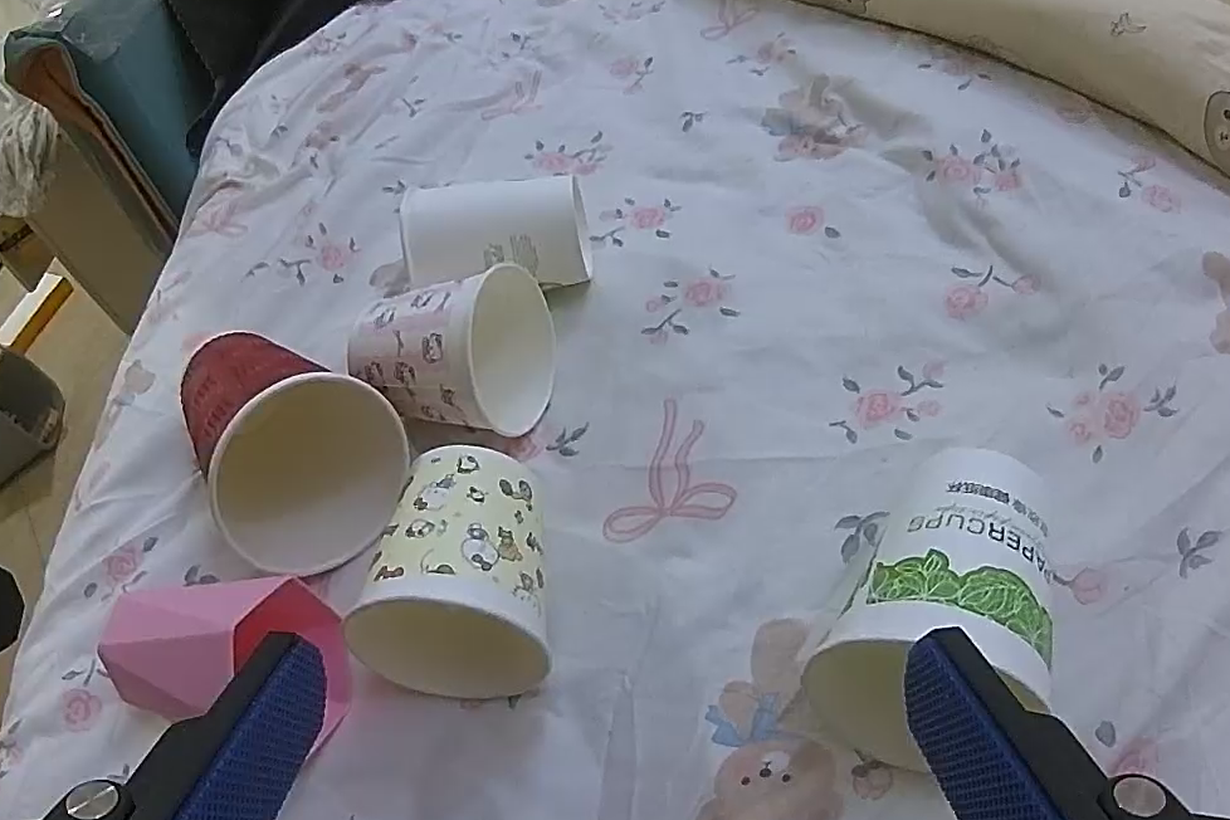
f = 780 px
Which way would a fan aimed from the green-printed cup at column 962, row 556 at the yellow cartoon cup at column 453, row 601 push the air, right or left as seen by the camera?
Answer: left
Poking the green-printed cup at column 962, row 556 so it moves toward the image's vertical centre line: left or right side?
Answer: right
